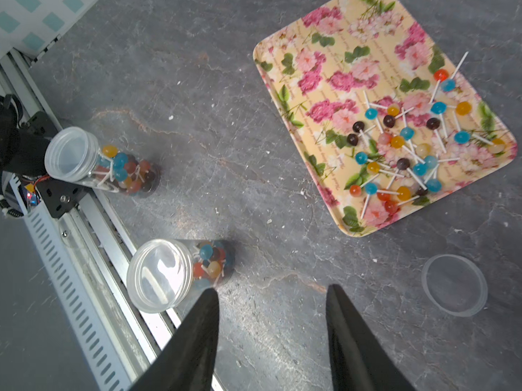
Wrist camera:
Query: Sorting the image centre and the floral tray seen at x=356, y=48 by x ascending, which comes first, the centre or the object?
Result: The centre.
Query: Once the photo is flipped top to bottom, which side of the frame holds the jar seen at x=90, y=165, left or right?
Result: Left.
Query: If I poke the jar seen at x=90, y=165 on its left side, will it slide toward the centre of the photo?
Result: Yes.
